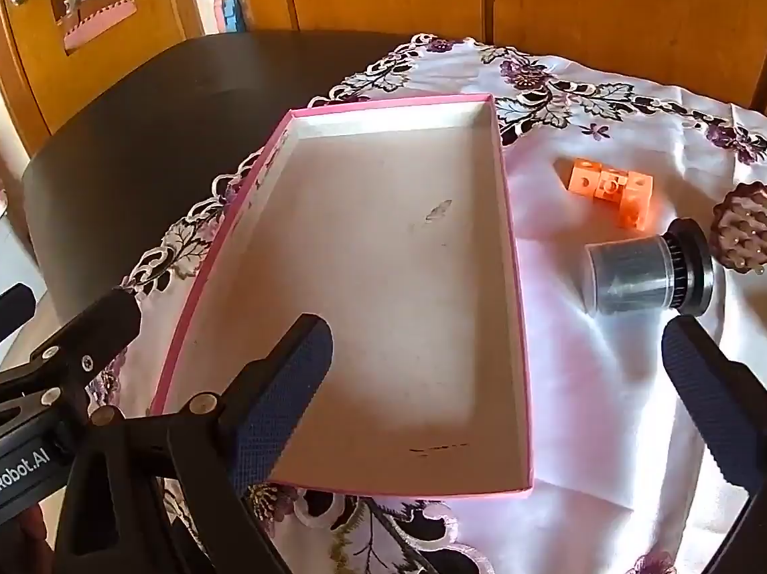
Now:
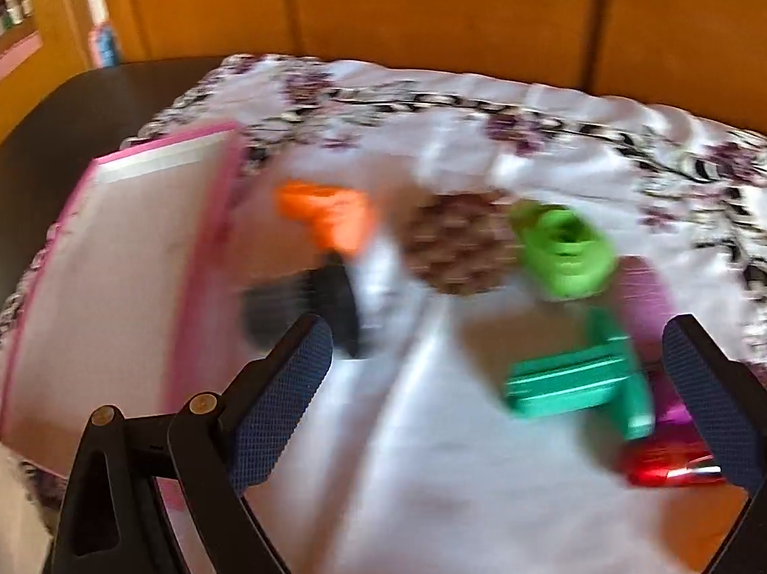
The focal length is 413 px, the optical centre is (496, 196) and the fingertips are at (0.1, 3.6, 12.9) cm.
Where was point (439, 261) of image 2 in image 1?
[744, 238]
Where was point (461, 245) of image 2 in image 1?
[758, 226]
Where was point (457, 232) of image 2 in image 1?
[757, 215]
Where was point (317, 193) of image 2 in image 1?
[609, 171]
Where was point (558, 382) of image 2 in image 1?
out of view
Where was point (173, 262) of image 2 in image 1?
[450, 224]
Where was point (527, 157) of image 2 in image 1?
[750, 165]
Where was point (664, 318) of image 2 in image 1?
out of view
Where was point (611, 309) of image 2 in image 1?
out of view
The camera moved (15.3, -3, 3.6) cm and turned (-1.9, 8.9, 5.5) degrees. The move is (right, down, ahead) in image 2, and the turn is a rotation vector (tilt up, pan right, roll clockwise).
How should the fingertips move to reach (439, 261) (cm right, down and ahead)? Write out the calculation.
Same point in image 1: (744, 238)
Lens distortion: too large to triangulate
Estimated depth ≈ 22.1 cm
Right of the camera = (x - centre x) · depth / focal length = (439 - 496) · 22.1 / 413 = -3.1 cm
Down from the camera = (y - centre y) · depth / focal length = (261 - 196) · 22.1 / 413 = 3.5 cm
Offset = (right, down, depth) - fingertips = (-3.1, 3.5, 22.1) - (0.1, 3.6, 12.9) = (-3.2, -0.1, 9.2) cm
If I closed now, would that point be between the fingertips? no
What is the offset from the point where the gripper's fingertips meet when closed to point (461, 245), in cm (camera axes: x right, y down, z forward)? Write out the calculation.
Same point in image 1: (758, 226)
Lens distortion: too large to triangulate
Estimated depth ≈ 21.8 cm
Right of the camera = (x - centre x) · depth / focal length = (461 - 496) · 21.8 / 413 = -1.8 cm
Down from the camera = (y - centre y) · depth / focal length = (245 - 196) · 21.8 / 413 = 2.6 cm
Offset = (right, down, depth) - fingertips = (-1.8, 2.6, 21.8) - (0.1, 3.6, 12.9) = (-1.9, -1.0, 8.9) cm
If I closed now, would that point be between the fingertips? no
